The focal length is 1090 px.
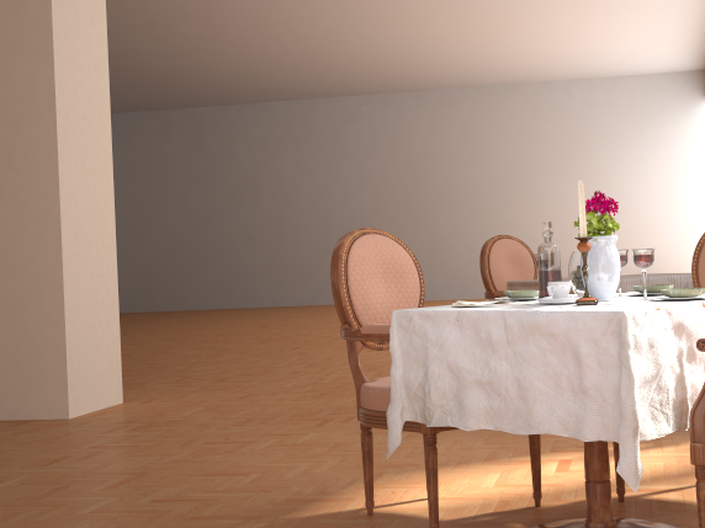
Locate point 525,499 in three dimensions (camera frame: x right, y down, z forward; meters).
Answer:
(0.58, 0.78, 3.62)

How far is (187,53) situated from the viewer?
16.3 meters

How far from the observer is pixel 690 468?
394cm

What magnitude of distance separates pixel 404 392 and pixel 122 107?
1939 centimetres

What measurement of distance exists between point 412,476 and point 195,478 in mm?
872

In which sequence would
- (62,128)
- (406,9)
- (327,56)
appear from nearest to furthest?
(62,128), (406,9), (327,56)

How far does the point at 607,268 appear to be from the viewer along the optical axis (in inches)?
114

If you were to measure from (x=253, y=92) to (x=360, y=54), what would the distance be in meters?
3.93

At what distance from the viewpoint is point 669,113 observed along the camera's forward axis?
19506mm

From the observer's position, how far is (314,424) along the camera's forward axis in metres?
5.61

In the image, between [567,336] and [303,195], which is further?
[303,195]

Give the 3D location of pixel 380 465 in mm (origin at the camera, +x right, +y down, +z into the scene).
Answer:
(113, 803, 4370)

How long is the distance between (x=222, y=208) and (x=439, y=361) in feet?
62.7

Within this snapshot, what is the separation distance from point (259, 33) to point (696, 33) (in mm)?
6510

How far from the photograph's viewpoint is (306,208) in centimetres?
2131

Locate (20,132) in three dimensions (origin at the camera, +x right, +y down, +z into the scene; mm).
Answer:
(-1892, -757, 6426)

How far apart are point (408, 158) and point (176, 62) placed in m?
5.44

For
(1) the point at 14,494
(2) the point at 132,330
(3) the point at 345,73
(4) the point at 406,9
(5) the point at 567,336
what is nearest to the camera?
(5) the point at 567,336

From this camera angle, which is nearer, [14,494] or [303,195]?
[14,494]

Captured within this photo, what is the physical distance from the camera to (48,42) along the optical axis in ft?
20.9

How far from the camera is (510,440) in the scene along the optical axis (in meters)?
4.78

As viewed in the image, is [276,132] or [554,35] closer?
[554,35]

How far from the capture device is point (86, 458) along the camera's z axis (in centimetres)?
498
